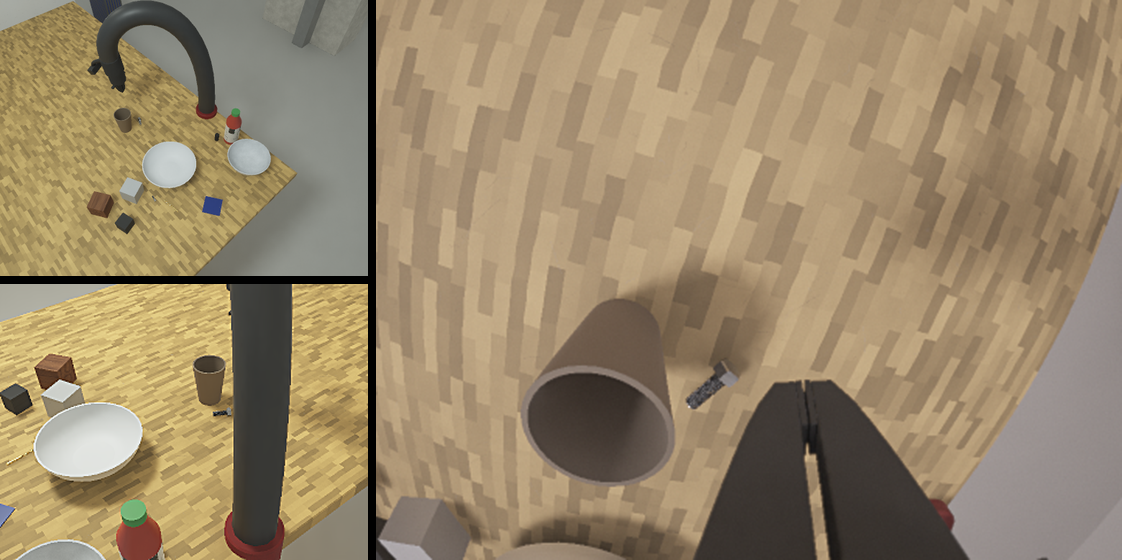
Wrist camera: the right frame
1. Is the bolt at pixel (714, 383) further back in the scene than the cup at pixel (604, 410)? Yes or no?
yes
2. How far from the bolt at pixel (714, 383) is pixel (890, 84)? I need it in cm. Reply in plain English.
Between pixel (890, 84) and the bolt at pixel (714, 383), the distance is 20.3 cm.
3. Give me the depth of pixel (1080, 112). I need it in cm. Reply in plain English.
Pixel (1080, 112) lies at roughly 22.8 cm from the camera.
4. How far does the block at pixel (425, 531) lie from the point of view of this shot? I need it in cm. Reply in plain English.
From the lens, the block at pixel (425, 531) is about 23.8 cm away.
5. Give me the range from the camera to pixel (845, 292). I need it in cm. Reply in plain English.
Pixel (845, 292) appears at a camera distance of 25.2 cm.
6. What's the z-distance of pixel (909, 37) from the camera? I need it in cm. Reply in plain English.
The z-distance from the camera to pixel (909, 37) is 20.1 cm.
